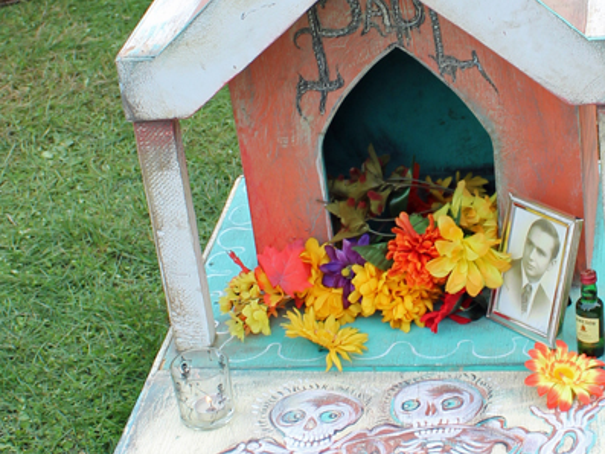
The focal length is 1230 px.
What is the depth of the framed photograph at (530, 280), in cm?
226.0
